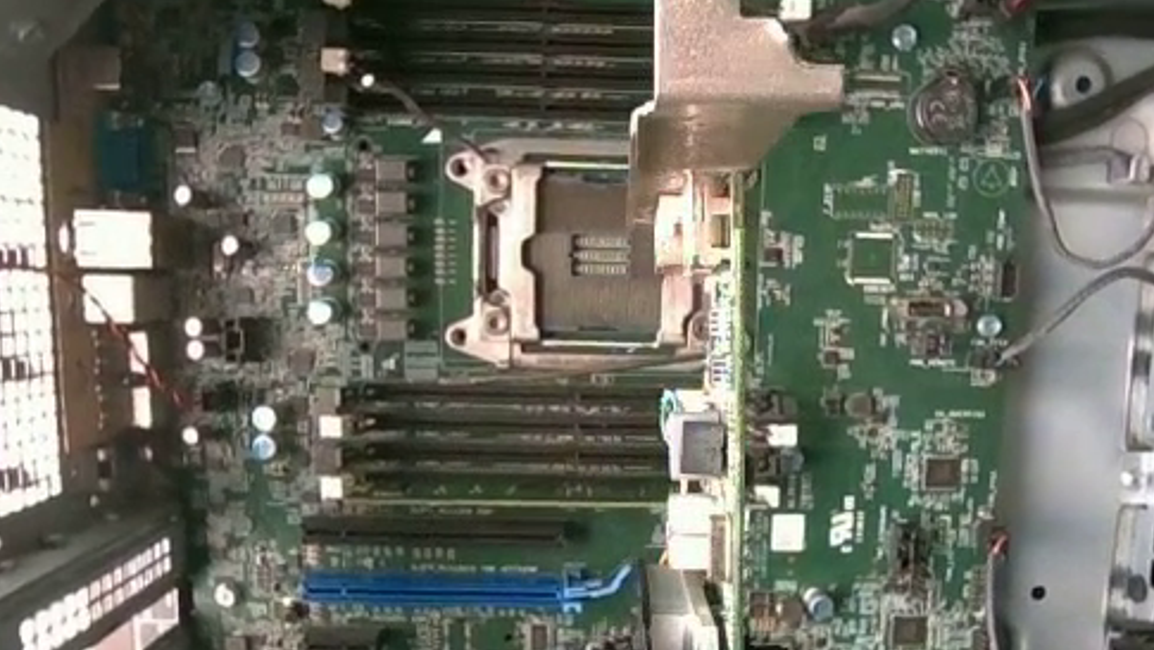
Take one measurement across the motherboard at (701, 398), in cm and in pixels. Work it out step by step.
Real size ~ 28.4 cm
Edges: (174, 398), (1000, 398)
Size in pixels = 1000 - 174 = 826 px
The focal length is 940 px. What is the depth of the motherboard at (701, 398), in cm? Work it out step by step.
Depth = focal length * real size / size in pixels = 940 * 28.4 / 826 = 32.3 cm
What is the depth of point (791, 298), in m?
0.320
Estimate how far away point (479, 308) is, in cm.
31.4
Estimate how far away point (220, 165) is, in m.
0.309
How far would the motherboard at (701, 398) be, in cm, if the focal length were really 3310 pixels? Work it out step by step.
Depth = focal length * real size / size in pixels = 3310 * 28.4 / 826 = 113.8 cm
